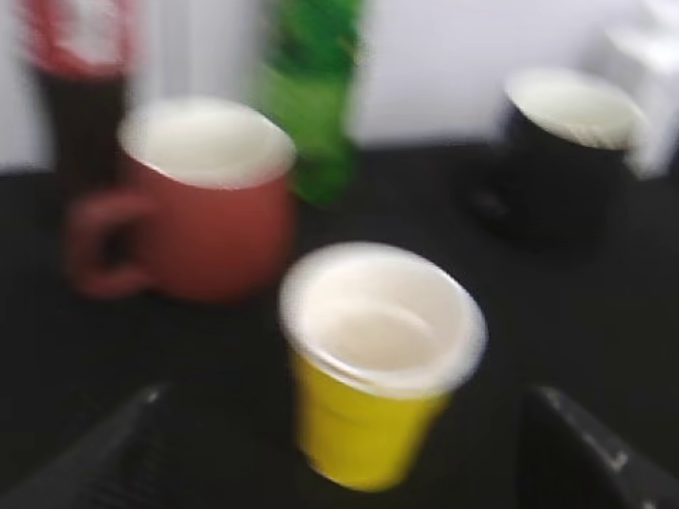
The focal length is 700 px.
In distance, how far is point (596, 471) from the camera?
8.3 cm

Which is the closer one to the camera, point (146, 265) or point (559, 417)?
point (559, 417)

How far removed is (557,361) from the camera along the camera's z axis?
36.0 cm

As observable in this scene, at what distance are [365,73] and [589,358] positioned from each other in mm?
257

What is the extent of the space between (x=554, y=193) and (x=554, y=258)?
4.1 centimetres

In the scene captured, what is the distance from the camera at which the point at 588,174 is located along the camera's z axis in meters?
0.417

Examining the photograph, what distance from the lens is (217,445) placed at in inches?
11.54

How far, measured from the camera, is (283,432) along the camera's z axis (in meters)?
0.303

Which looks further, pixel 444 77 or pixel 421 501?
pixel 444 77

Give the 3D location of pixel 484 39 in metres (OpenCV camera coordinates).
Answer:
(0.107, -0.159, 0.519)

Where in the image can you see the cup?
(377, 357)

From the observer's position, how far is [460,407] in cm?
32.8

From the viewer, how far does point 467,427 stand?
0.317 metres

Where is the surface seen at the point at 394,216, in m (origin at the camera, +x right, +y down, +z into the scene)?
(0.036, -0.025, 0.457)

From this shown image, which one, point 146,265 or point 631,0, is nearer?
point 146,265

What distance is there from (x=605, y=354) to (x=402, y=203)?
6.43 inches

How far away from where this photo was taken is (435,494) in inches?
11.32

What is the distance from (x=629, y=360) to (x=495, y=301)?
7.4 centimetres
